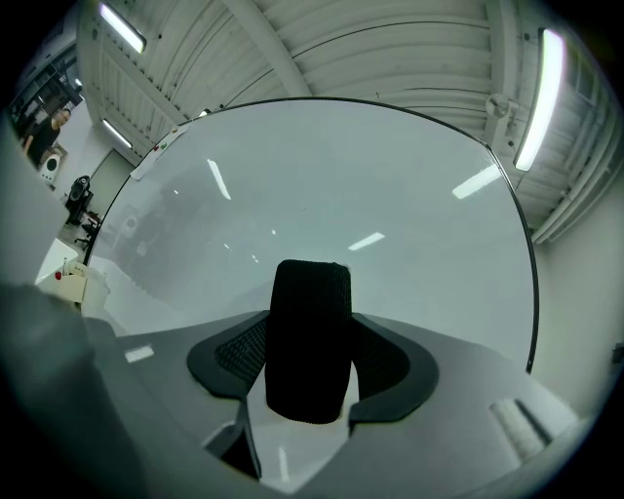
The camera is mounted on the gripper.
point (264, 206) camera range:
14.9 centimeters
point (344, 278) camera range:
9.3 centimeters
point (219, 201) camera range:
16.1 centimeters
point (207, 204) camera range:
16.2 centimeters
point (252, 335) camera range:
6.8 centimeters
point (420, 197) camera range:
13.5 centimeters
